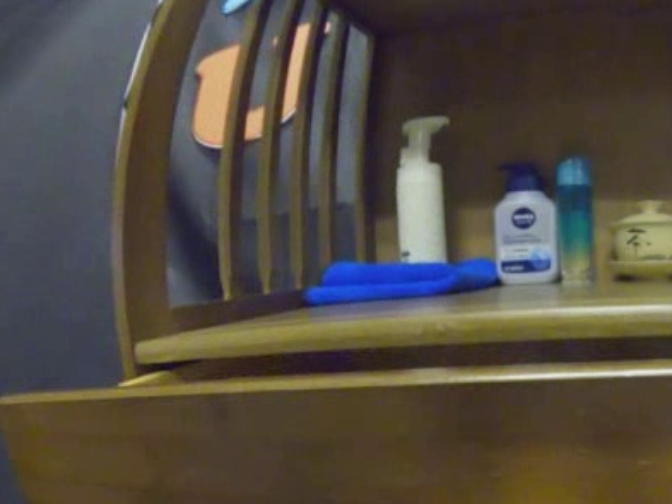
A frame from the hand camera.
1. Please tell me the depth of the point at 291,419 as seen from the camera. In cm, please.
15.0cm
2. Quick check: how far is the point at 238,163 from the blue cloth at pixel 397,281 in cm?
17.8cm
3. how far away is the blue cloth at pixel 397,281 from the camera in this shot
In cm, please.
45.6cm
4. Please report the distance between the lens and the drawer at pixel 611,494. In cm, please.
10.6cm
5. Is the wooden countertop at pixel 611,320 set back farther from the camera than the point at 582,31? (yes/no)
No
